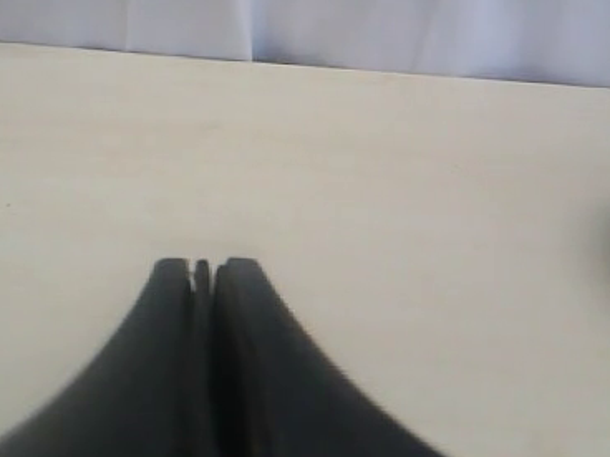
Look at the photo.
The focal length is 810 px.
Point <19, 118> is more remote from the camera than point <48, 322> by 6.5 inches.
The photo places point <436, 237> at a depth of 19.4 inches.
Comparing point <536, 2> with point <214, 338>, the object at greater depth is point <536, 2>.
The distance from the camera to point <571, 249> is 19.6 inches.
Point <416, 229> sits 19.6 inches from the camera.
